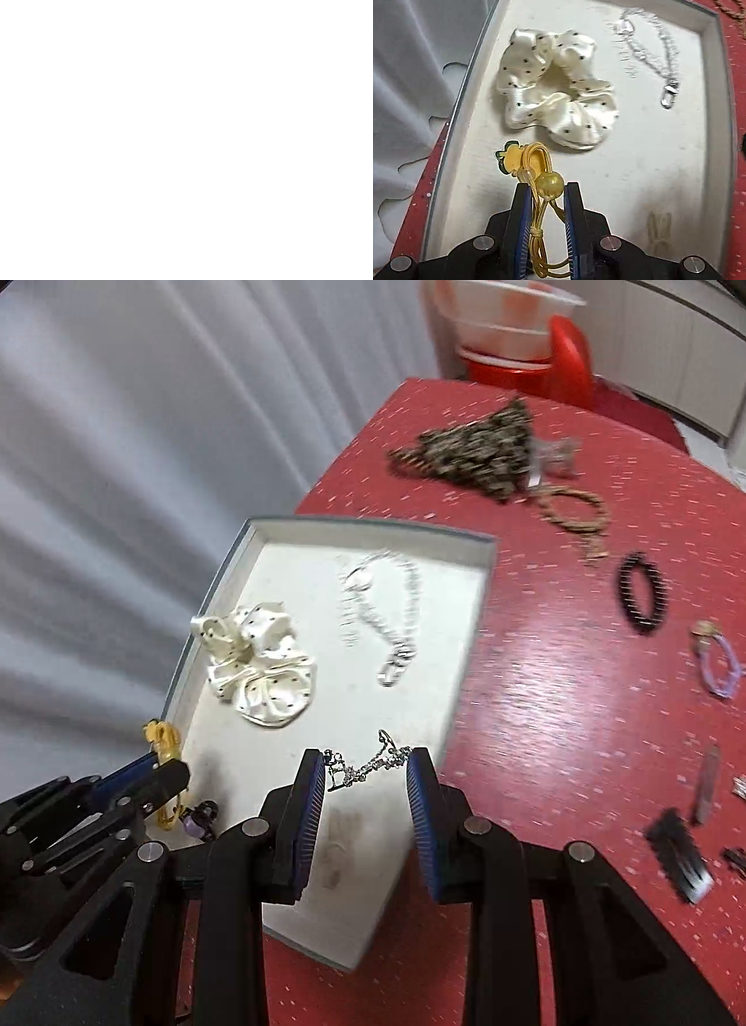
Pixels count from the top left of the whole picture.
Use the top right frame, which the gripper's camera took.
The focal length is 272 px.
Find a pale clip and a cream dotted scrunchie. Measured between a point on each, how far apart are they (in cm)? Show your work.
Pale clip: pixel (660, 229), depth: about 18.6 cm
Cream dotted scrunchie: pixel (554, 93), depth: about 18.7 cm
Offset across the image: about 13.2 cm
Depth offset = 18.7 - 18.6 = 0.1 cm
Straight-line distance = sqrt(offset across the image^2 + depth offset^2) = sqrt(13.2^2 + 0.1^2) = 13.2 cm
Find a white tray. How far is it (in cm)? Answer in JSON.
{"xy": [721, 85], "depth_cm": 20.6}
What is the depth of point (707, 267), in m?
0.061
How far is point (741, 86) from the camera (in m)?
0.241
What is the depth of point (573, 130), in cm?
18.2
